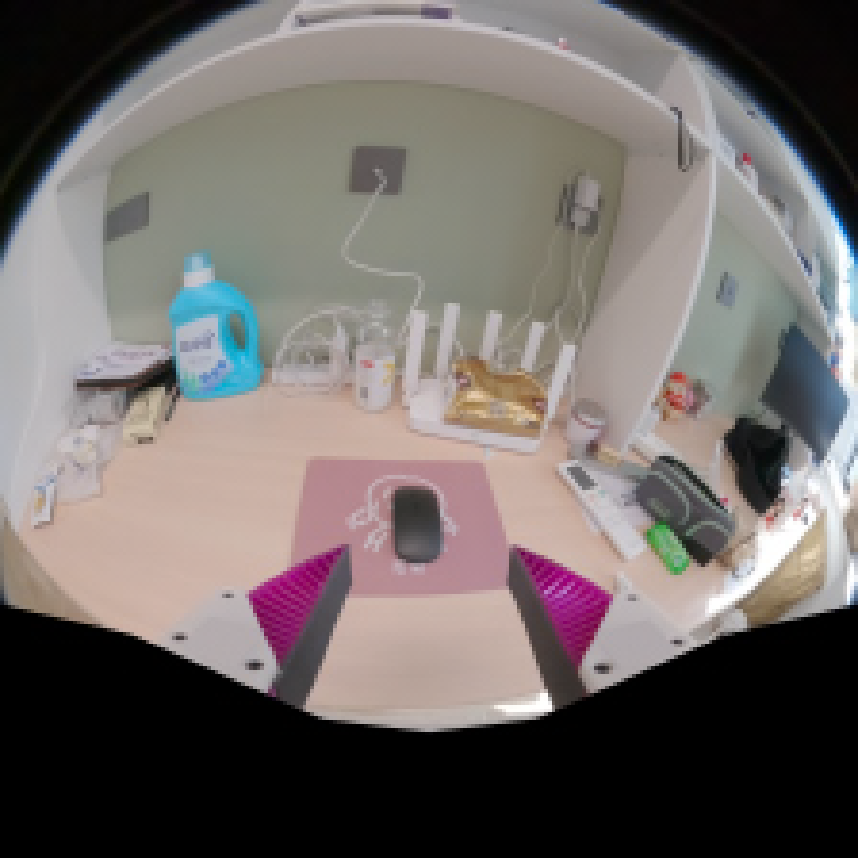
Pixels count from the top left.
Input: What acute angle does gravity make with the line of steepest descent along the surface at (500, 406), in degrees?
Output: 43 degrees.
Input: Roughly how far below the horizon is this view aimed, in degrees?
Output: 38 degrees.
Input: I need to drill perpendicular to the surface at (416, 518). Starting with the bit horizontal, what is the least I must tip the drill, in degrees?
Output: 86 degrees.
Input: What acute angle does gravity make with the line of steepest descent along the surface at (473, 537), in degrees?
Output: 90 degrees.
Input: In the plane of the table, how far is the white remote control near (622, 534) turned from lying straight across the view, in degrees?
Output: 63 degrees.
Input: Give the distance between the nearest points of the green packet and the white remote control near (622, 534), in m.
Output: 0.02 meters.
